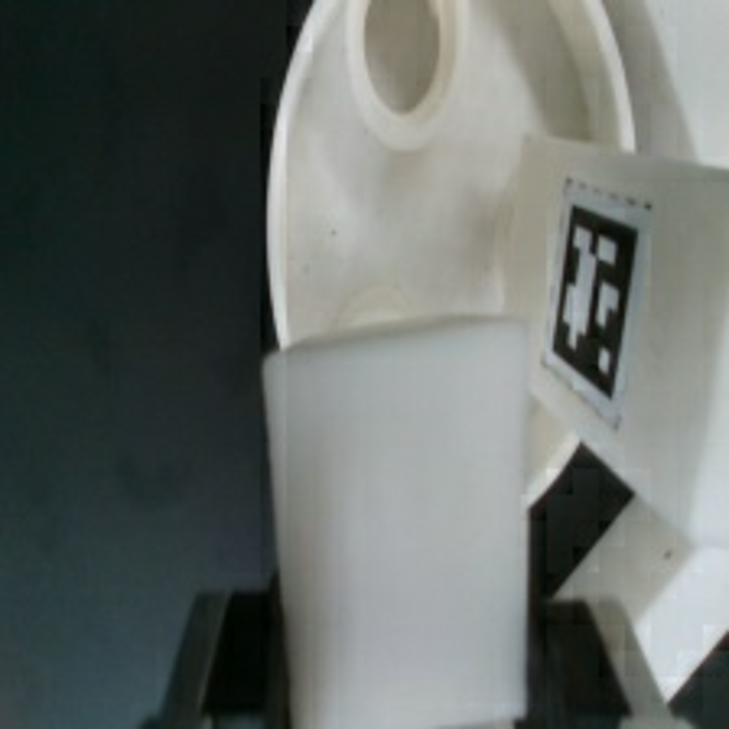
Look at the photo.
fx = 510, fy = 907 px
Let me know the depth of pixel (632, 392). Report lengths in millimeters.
roughly 102 millimeters
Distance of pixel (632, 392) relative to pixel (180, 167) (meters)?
roughly 0.134 meters
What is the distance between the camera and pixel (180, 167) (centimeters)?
roughly 16.4 centimeters
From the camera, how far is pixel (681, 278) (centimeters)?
roughly 9.4 centimeters
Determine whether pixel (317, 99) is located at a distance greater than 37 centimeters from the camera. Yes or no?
no
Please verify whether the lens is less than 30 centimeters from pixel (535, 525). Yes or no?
yes
